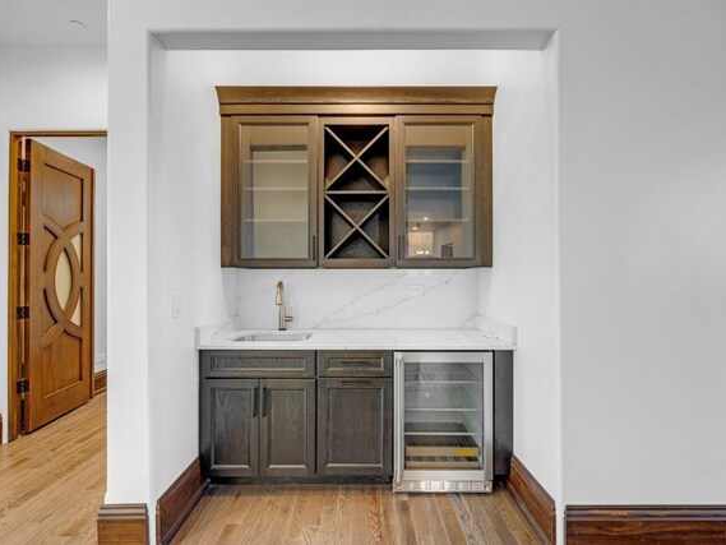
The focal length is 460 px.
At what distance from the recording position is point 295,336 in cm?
332

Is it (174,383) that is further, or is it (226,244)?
(226,244)

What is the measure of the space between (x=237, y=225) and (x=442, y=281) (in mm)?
1537

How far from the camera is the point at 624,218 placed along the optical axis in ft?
6.85

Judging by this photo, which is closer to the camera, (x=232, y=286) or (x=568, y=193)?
(x=568, y=193)

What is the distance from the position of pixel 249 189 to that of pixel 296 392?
139cm

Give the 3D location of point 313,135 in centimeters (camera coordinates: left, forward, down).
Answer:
(34, 314, -93)

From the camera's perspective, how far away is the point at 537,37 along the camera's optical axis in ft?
7.03

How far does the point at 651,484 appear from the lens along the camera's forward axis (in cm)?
208

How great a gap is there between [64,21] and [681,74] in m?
3.76

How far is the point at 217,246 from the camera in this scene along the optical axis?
3.08 metres

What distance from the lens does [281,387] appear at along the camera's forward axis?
277 centimetres

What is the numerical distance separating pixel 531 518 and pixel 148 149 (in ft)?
8.47

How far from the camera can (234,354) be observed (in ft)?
9.06

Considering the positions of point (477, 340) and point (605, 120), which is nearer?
point (605, 120)

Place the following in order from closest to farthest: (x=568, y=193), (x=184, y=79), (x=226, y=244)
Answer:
(x=568, y=193), (x=184, y=79), (x=226, y=244)

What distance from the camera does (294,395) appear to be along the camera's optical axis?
2774 millimetres

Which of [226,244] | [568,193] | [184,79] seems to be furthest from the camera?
[226,244]

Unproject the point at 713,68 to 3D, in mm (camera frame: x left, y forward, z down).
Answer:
(-1603, 2111, -933)

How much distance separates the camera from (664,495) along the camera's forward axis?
6.82 feet

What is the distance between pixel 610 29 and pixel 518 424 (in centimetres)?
207

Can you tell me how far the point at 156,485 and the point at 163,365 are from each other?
21.4 inches

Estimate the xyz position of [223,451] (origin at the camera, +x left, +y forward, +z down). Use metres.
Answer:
(0.83, 2.76, 1.07)
